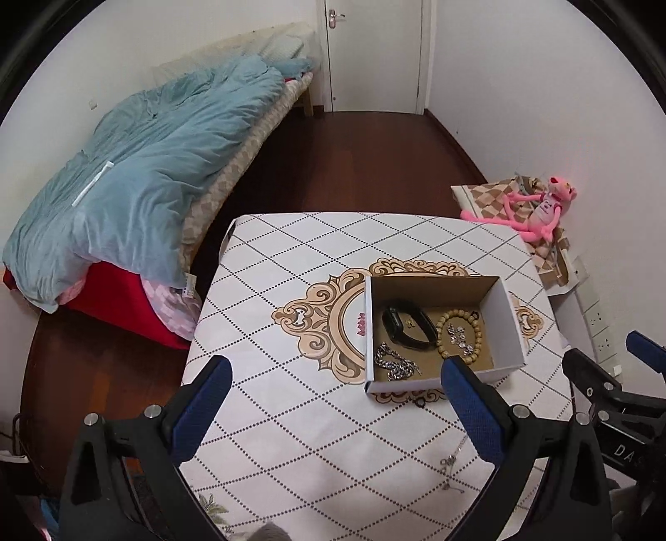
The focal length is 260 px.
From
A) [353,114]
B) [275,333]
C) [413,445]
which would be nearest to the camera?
[413,445]

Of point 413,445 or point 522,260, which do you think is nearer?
point 413,445

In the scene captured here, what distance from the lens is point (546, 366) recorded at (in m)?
0.270

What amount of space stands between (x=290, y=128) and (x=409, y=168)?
3.617ft

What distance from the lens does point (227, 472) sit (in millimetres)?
223

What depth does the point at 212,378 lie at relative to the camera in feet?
0.289

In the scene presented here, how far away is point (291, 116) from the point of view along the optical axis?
2.016 m

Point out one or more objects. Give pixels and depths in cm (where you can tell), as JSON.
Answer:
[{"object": "silver chain bracelet", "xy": [396, 366]}, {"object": "white cardboard box", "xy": [510, 325], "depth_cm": 25.3}, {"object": "thin silver necklace", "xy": [451, 462]}, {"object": "patterned table", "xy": [291, 291], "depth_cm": 36.9}, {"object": "wooden bead bracelet", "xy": [477, 328]}, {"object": "black band", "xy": [406, 325]}]

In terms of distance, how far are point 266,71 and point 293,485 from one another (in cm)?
168.3

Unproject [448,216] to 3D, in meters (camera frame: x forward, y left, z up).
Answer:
(1.130, -0.551, 0.324)

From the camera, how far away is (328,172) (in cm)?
136.4

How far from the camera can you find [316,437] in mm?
254

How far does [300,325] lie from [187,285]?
281 millimetres

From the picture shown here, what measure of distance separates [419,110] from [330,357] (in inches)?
99.29

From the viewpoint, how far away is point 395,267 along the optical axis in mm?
386

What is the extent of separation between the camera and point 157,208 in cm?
36.2

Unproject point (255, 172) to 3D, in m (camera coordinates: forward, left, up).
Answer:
(1.418, 0.490, 0.682)

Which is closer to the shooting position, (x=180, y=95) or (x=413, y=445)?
(x=413, y=445)
